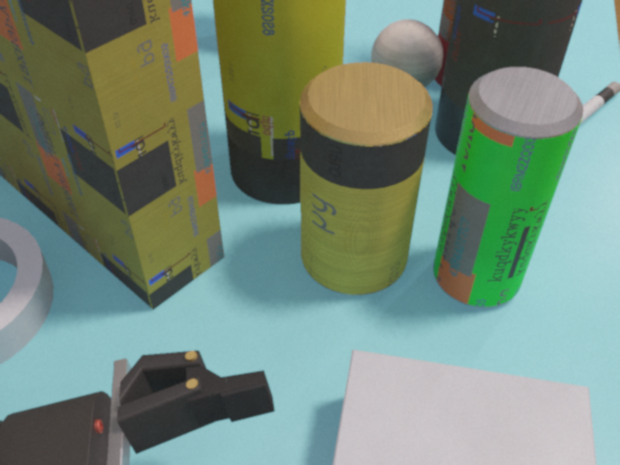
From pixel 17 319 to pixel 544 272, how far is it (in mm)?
306

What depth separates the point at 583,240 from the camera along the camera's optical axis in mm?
444

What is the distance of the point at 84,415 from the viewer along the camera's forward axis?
0.258 meters

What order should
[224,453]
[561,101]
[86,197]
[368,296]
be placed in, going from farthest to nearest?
[368,296]
[86,197]
[224,453]
[561,101]

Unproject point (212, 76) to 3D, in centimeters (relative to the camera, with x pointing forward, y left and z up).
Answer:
(56.5, 7.9, 12.7)

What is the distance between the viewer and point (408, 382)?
321 millimetres

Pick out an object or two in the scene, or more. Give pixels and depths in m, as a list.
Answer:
- ball (410, 49): 0.509 m

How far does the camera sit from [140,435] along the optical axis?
0.273 meters

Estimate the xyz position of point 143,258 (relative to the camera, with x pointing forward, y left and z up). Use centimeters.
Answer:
(37.2, 8.9, -1.4)

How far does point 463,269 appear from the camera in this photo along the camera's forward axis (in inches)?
15.17

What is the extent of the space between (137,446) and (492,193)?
19.9cm

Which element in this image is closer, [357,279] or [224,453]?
[224,453]

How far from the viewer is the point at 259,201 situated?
0.467 meters

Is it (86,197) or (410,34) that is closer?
(86,197)

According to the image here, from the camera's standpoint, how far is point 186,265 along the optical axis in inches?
15.97

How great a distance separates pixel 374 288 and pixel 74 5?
22.4 cm

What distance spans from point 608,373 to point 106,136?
0.288 metres

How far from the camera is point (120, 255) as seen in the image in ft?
1.280
